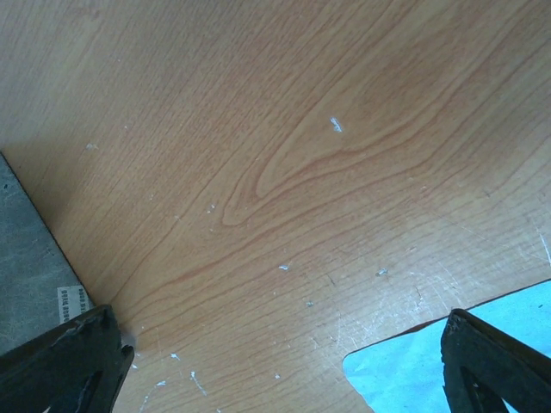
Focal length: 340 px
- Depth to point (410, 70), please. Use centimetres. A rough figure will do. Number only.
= 12
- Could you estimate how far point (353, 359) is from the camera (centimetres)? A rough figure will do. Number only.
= 17
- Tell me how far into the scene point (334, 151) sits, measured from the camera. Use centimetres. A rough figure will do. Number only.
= 14
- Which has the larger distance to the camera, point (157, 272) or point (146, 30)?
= point (157, 272)
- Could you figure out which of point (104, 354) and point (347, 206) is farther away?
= point (347, 206)
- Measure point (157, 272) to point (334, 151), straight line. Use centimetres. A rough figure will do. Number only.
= 13
